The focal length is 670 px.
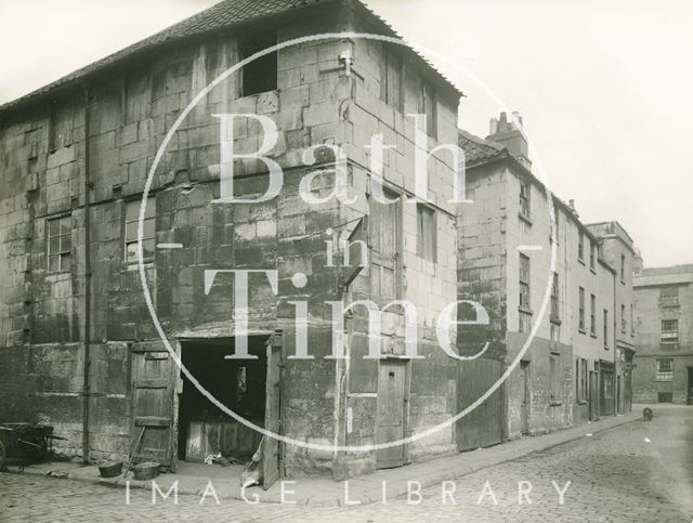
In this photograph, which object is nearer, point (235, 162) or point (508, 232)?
point (235, 162)

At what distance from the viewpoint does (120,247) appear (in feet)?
45.6

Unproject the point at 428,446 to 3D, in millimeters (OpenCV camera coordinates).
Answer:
(1721, 3899, 14180)

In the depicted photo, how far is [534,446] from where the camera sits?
1722 cm

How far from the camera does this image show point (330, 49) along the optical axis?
11875mm

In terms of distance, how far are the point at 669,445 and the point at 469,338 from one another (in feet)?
19.9

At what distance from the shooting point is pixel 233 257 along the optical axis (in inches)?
484

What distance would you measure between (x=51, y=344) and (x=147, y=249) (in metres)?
3.52

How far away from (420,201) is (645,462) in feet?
24.3

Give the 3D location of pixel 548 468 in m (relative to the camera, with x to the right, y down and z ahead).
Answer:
(4.01, 4.11, 13.37)

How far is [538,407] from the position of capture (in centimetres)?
2144

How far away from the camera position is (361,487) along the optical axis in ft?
34.1

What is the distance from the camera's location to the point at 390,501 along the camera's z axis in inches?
376

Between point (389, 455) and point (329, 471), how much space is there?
2.13 m

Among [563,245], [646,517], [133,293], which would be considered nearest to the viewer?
[646,517]

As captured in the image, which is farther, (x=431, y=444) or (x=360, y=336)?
(x=431, y=444)

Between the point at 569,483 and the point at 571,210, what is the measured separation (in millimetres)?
16731

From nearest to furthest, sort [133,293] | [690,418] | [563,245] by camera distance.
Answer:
[133,293]
[563,245]
[690,418]

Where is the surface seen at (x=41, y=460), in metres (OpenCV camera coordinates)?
(-6.27, 4.10, 13.84)

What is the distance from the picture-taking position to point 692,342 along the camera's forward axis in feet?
155

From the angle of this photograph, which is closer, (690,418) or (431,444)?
(431,444)

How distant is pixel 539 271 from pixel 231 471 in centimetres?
1379

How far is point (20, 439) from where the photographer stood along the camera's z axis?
43.2ft
